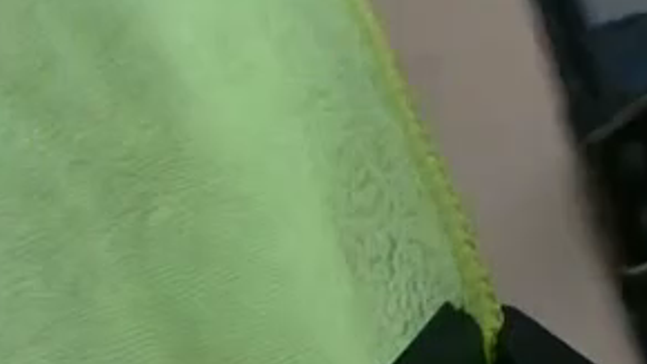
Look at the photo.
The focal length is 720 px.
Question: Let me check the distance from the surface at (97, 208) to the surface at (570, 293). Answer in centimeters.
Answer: 13.8 cm

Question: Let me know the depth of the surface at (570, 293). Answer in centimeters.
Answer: 20.8 cm

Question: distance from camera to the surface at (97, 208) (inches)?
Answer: 8.2 in

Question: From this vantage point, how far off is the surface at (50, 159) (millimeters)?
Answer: 210 mm

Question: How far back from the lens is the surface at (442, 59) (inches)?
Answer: 9.0 in

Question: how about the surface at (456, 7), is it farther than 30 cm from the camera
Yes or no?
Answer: no

